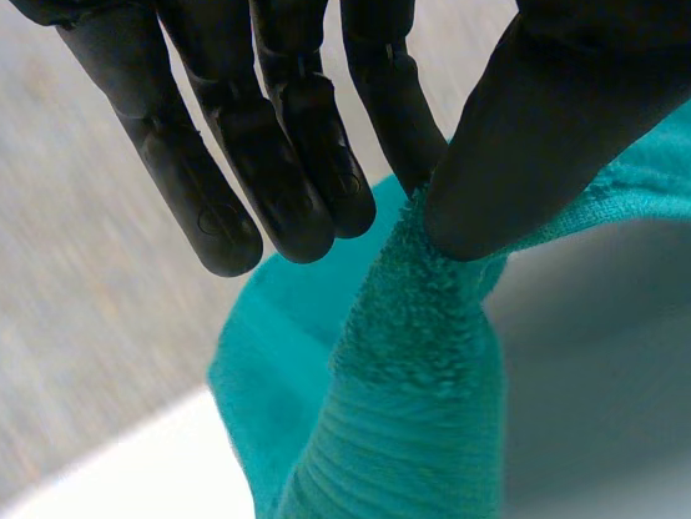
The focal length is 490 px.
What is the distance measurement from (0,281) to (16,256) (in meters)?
0.032

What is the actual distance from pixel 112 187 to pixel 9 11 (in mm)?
209

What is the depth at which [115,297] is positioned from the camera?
59.1 centimetres

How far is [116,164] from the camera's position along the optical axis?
1.913 feet

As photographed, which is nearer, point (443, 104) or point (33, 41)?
point (33, 41)

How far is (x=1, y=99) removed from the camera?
54.3 centimetres

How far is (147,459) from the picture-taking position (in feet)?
1.658

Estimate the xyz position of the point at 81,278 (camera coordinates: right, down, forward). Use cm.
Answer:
(-30.8, 2.3, 57.7)

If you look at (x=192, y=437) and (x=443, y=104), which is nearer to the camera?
(x=192, y=437)

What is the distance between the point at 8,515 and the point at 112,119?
1.512ft

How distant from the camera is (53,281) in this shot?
567 millimetres

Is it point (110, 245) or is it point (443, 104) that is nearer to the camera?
point (110, 245)

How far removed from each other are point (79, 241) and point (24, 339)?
0.127 m

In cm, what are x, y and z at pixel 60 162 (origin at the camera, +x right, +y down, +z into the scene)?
(-32.4, -11.0, 56.4)

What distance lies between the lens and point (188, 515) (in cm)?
37.2

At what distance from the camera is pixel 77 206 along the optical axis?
0.572 m

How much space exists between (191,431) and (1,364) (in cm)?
23.4

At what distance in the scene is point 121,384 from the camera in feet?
1.959

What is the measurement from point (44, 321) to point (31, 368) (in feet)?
0.184

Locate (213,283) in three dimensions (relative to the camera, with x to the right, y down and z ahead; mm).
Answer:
(-167, 31, 628)

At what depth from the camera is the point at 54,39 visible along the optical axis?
0.557 metres
